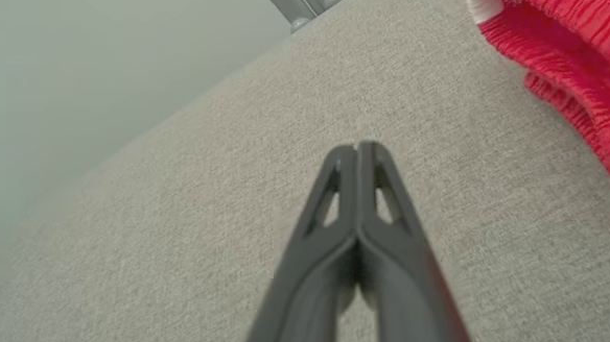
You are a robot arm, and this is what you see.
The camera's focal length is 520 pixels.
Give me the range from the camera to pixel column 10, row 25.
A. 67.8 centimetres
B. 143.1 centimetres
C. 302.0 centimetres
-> A
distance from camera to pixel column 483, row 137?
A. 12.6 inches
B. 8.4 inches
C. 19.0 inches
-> B
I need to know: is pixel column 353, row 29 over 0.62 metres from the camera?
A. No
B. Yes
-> A
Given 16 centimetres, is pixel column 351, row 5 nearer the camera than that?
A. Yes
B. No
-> B
